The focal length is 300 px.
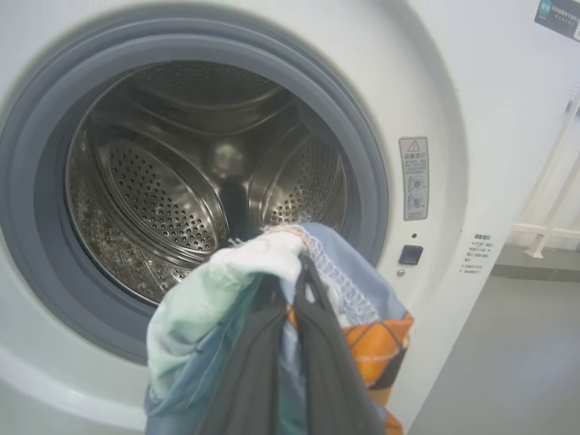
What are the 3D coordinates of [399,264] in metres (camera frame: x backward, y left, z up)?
(-0.299, -0.112, -0.048)

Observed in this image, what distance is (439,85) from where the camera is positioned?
8.52 inches

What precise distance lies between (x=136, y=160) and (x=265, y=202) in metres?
0.236

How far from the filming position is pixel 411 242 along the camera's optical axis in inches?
11.41

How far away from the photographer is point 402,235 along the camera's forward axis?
0.285 m

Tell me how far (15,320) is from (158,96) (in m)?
0.352

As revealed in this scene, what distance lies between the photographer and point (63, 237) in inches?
10.84

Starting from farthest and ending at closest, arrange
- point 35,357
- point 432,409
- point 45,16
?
point 432,409
point 35,357
point 45,16

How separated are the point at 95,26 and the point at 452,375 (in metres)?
0.928

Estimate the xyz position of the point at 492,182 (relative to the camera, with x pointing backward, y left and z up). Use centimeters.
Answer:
(-25.3, -18.0, 3.1)

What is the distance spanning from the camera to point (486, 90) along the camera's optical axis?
216mm

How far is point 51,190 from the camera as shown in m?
0.242

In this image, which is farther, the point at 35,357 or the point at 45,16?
the point at 35,357

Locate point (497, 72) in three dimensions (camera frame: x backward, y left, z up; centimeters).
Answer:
(-21.1, -15.8, 11.0)

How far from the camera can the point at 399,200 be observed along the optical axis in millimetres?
267

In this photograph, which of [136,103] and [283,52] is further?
[136,103]

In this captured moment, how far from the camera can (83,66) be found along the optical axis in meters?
0.188

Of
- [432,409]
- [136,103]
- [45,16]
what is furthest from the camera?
[432,409]

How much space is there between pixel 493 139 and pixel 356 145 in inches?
4.60

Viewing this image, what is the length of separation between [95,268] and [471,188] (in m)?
0.388

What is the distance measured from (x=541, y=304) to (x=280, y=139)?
123.9 cm

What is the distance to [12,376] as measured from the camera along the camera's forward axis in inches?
10.82
